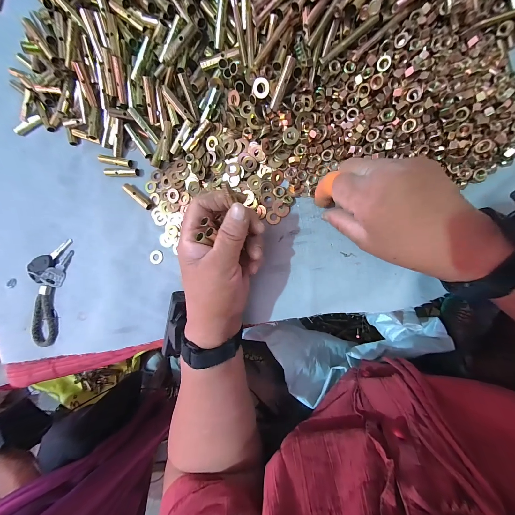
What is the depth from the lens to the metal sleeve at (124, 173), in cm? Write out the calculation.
Edges: (103, 173), (141, 173)
Actual size parallel to the image plane ≈ 4.8 cm
Apparent size = 141 - 103 = 38 px
Focal length ≈ 220 px
Distance from the camera = focal length · actual size / apparent size = 220 · 4.8 / 38 = 27.8 cm
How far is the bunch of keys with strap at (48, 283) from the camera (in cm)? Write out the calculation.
Edges: (66, 239), (45, 347)
Actual size parallel to the image plane ≈ 14.5 cm
Apparent size = √((66 - 45)² + (347 - 239)²) = 110 px
Distance from the camera = focal length · actual size / apparent size = 220 · 14.5 / 110 = 29.0 cm
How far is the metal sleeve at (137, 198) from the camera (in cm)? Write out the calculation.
Edges: (124, 184), (152, 208)
Actual size parallel to the image plane ≈ 4.6 cm
Apparent size = √((152 - 124)² + (208 - 184)²) = 37 px
Distance from the camera = focal length · actual size / apparent size = 220 · 4.6 / 37 = 27.4 cm
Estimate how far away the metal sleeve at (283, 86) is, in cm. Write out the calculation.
Edges: (292, 56), (273, 110)
Actual size parallel to the image plane ≈ 5.6 cm
Apparent size = √((292 - 273)² + (110 - 56)²) = 57 px
Distance from the camera = focal length · actual size / apparent size = 220 · 5.6 / 57 = 21.6 cm
